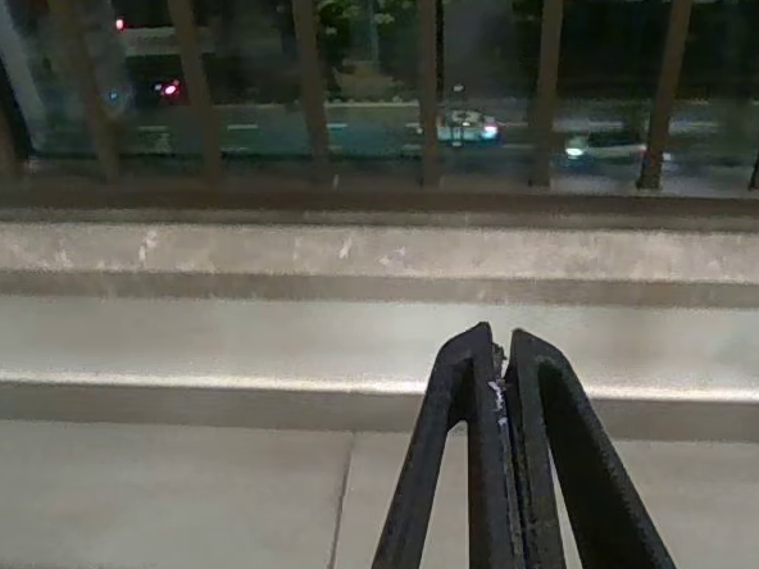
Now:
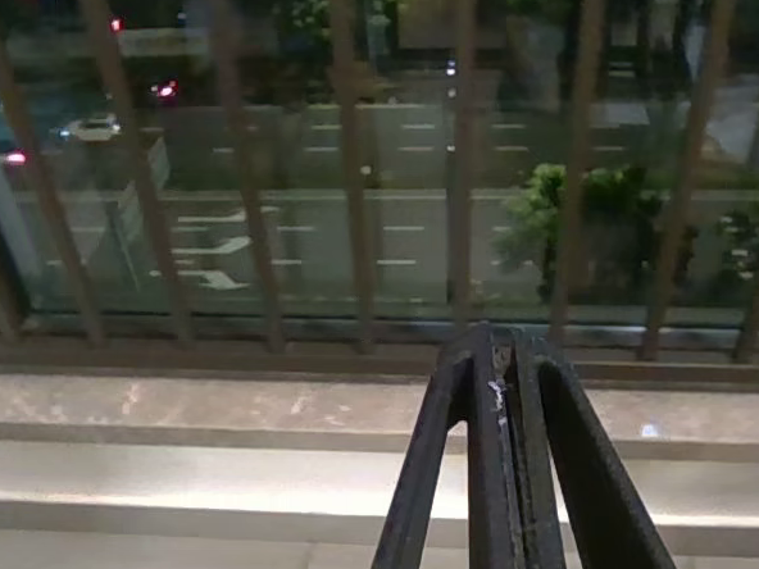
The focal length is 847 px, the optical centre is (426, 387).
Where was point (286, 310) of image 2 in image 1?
[334, 148]
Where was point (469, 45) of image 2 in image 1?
out of view
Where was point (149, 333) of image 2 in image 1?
[171, 167]
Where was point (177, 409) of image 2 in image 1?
[203, 253]
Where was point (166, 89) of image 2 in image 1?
out of view
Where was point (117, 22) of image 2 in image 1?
out of view
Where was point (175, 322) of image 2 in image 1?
[202, 159]
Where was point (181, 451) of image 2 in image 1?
[206, 308]
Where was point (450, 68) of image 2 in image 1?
out of view
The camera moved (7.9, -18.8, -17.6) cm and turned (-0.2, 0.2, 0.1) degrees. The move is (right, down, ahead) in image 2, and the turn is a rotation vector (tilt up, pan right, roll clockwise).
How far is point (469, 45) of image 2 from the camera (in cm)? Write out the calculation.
Match in image 1: out of view, so can't triangulate
Depth: about 85.6 cm
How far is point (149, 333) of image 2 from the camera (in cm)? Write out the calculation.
Match in image 1: (171, 167)
Lens distortion: small
Corrected for the turn = (171, 167) rotated by (0.2, -0.2, -0.1) degrees = (167, 164)
Disparity in y = 164 - 333 = -169 px
Pixels from centre = 164 - 387 = -223 px
Depth = (focal length * move down - pixels from centre * move ahead) / disparity = (847 * (-18.8) - (-223) * (-17.6)) / (-169) = (-15923.6 - 3924.8) / (-169) = -19848.4 / (-169) = 117.4 cm
